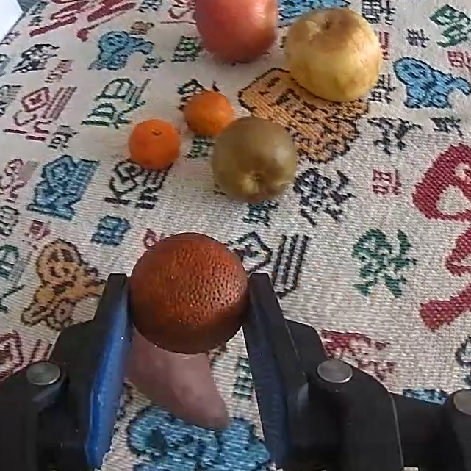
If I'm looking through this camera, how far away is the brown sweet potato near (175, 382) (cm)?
Around 18.2 centimeters
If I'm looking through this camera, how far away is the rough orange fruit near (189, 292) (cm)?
Around 10.8 centimeters
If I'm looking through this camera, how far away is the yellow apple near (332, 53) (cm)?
Around 26.5 centimeters
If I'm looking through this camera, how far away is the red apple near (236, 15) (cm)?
Around 30.3 centimeters
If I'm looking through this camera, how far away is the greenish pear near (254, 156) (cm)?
Around 23.5 centimeters
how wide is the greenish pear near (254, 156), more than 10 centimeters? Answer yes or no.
No
